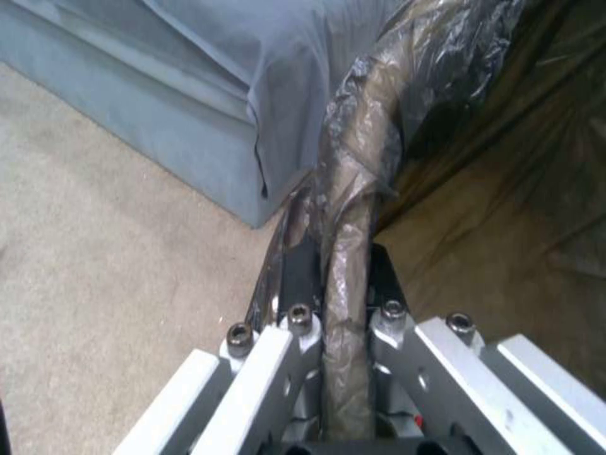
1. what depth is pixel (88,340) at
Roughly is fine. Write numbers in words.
Seventeen inches
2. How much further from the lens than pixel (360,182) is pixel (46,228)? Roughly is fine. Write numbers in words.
Seventeen inches
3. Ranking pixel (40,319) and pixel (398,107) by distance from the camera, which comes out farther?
Pixel (40,319)
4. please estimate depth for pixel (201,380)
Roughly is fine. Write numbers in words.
Three inches
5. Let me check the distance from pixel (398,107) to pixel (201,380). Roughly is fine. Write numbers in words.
Four inches
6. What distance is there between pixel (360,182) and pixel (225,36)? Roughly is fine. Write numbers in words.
Thirteen inches
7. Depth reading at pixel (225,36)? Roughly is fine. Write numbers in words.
Fifteen inches
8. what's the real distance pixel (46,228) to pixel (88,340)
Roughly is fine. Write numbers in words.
Eight inches
